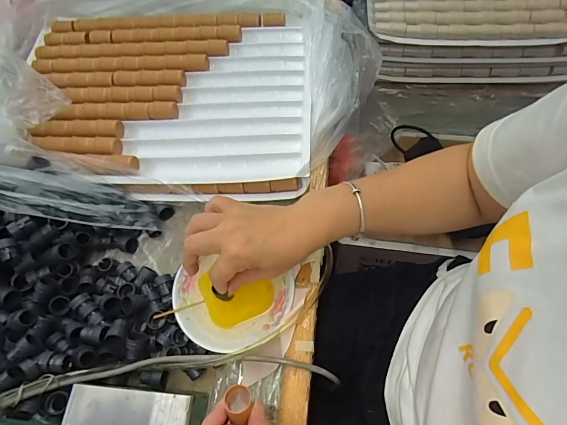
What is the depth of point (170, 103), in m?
0.514
